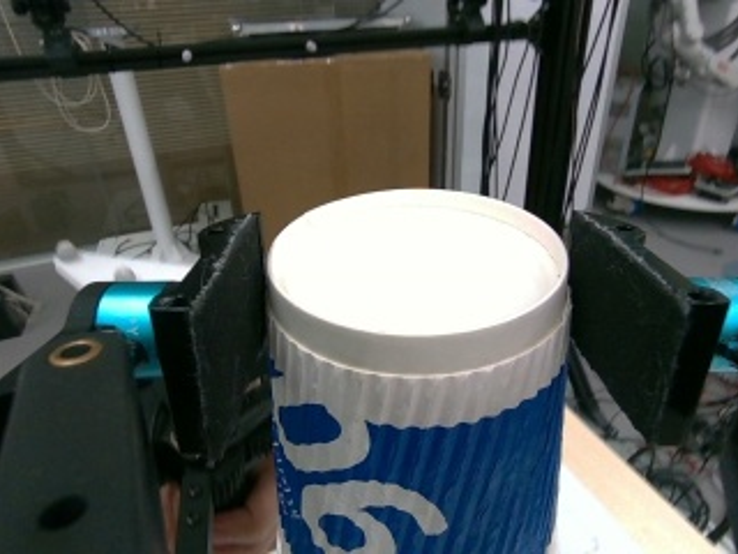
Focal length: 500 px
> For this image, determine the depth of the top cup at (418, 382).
about 3.0 in
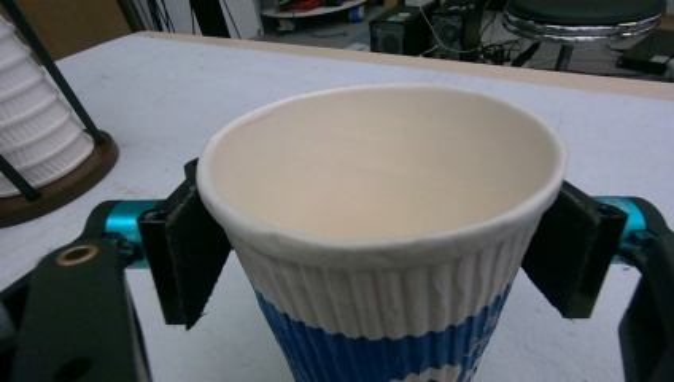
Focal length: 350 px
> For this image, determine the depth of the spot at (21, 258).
about 7.9 in
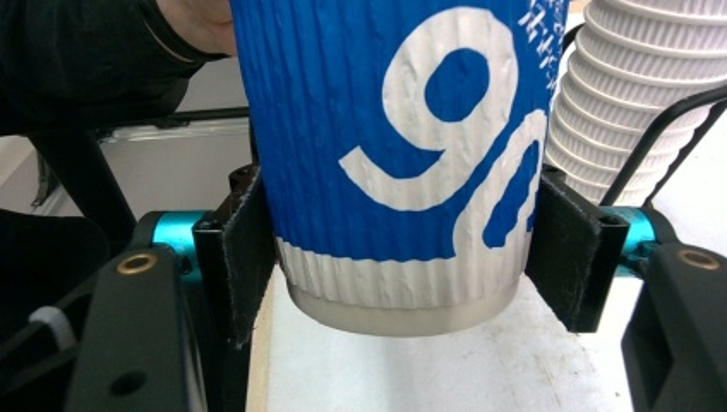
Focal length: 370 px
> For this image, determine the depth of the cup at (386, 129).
about 2.6 in
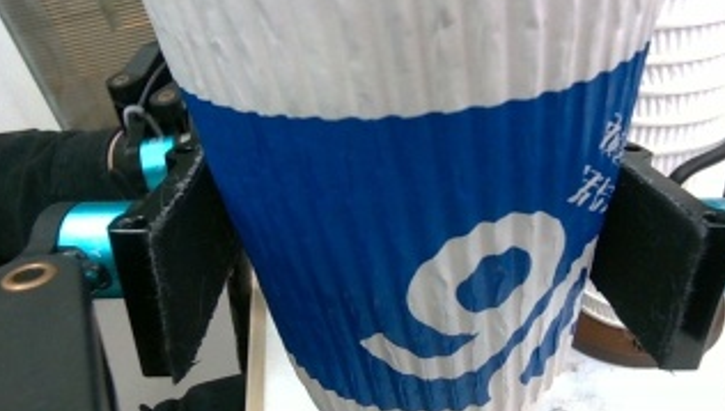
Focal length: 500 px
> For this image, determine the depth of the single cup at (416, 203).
about 2.5 in
